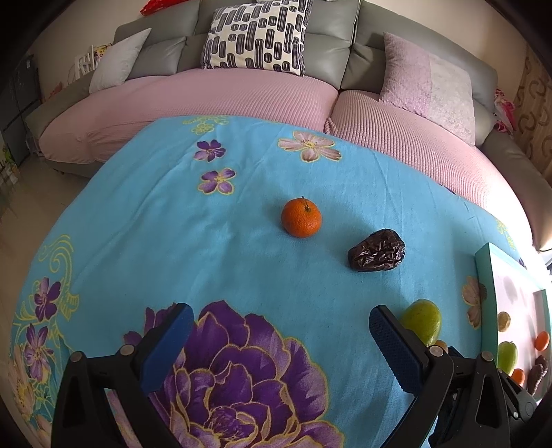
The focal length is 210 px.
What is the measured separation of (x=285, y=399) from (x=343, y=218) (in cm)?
16.9

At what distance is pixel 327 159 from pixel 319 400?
263 millimetres

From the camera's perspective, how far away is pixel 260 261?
170mm

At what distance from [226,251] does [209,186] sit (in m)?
0.081

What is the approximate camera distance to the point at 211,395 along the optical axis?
0.107 meters

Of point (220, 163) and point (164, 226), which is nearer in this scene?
point (164, 226)

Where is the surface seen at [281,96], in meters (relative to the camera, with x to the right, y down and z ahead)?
(0.004, -0.336, 0.400)

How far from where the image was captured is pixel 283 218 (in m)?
0.182

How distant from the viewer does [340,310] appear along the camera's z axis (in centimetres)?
15.4

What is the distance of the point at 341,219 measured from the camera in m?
0.204

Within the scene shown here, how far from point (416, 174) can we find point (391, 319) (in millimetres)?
283

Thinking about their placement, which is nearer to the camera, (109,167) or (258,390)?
(258,390)

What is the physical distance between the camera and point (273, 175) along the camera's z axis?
8.89 inches

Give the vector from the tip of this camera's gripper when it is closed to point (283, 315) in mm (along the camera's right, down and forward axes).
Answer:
(3, 17, 16)

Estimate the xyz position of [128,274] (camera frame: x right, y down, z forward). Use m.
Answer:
(-0.127, 0.026, 0.144)

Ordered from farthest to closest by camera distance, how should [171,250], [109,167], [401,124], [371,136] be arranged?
[401,124], [371,136], [109,167], [171,250]

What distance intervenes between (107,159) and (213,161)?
1.779 feet

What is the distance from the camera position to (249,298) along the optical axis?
15.1cm

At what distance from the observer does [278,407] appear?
0.109 metres

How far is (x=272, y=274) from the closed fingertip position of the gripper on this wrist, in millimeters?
36

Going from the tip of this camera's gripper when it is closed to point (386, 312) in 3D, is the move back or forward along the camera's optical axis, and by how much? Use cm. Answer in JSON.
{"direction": "back", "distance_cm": 3.6}

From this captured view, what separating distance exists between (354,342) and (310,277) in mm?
63

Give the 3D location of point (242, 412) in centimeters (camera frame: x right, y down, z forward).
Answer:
(-2.4, 11.0, 10.4)

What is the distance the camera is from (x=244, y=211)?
0.643 feet

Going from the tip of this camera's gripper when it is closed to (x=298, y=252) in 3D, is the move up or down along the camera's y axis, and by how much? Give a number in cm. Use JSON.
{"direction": "up", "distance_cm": 2.7}

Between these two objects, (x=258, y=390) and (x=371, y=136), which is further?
(x=371, y=136)

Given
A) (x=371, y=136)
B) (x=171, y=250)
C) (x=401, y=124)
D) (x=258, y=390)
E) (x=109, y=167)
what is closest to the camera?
(x=258, y=390)
